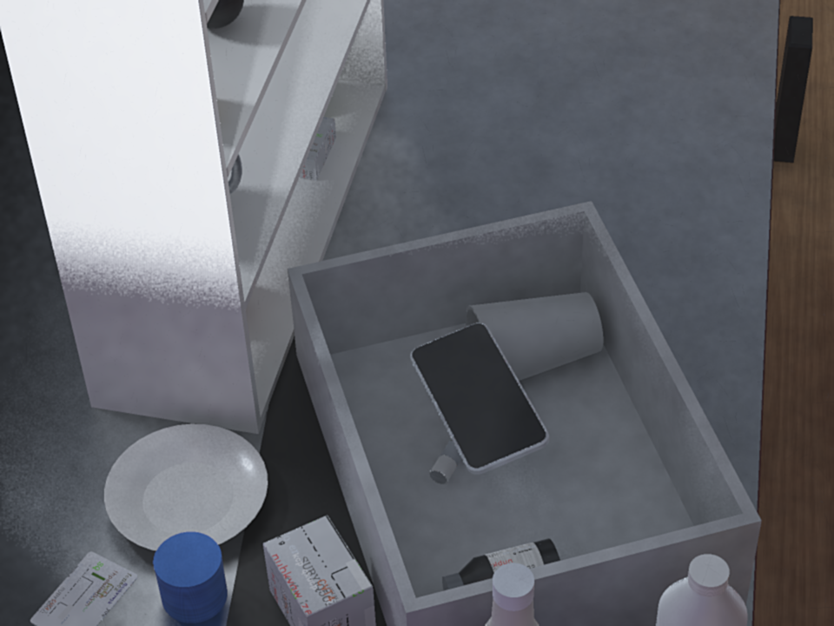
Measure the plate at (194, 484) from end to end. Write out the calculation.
True size ≈ 14.7 cm
Edge pixels: (104, 493), (267, 477)
Size in pixels = √((267 − 104)² + (493 − 477)²) = 164 px
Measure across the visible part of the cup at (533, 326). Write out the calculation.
True size ≈ 6.9 cm
Edge pixels: (530, 299), (539, 372)
Size in pixels = √((539 − 530)² + (372 − 299)²) = 74 px
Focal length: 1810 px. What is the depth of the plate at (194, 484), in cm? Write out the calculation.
Depth = focal length × true size ÷ size in pixels = 1810 × 14.7 ÷ 164 = 162.2 cm
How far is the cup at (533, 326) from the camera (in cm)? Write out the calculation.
Depth = focal length × true size ÷ size in pixels = 1810 × 6.9 ÷ 74 = 168.8 cm
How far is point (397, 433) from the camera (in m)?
1.698
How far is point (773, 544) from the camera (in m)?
2.527
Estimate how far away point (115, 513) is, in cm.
162.4
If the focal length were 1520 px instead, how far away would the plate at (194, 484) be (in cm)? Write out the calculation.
Depth = focal length × true size ÷ size in pixels = 1520 × 14.7 ÷ 164 = 136.2 cm
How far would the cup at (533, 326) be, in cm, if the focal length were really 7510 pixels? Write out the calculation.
Depth = focal length × true size ÷ size in pixels = 7510 × 6.9 ÷ 74 = 700.3 cm
